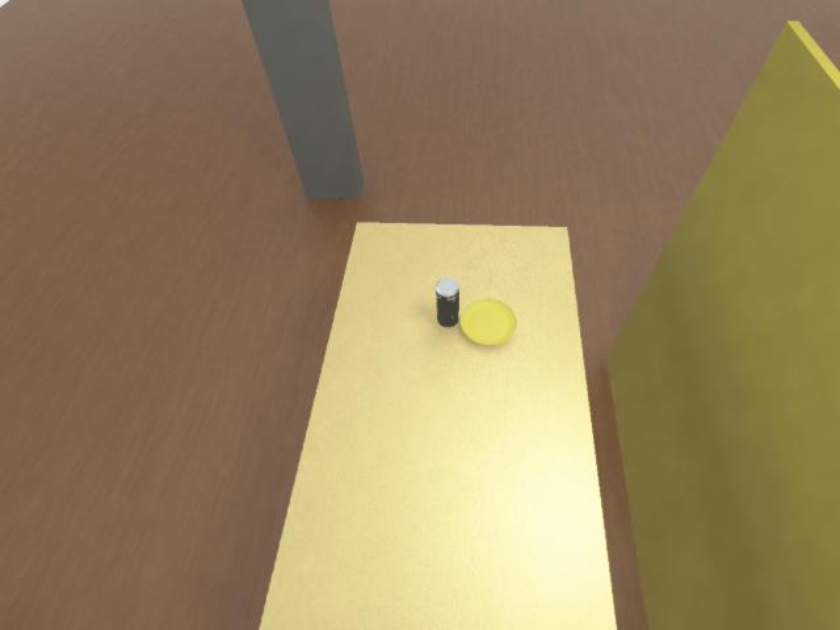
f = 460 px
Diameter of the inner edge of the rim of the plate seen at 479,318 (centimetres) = 13.2 cm
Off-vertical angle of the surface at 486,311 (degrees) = 87 deg
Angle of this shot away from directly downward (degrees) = 35 deg
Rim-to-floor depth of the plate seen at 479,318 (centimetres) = 1.1 cm
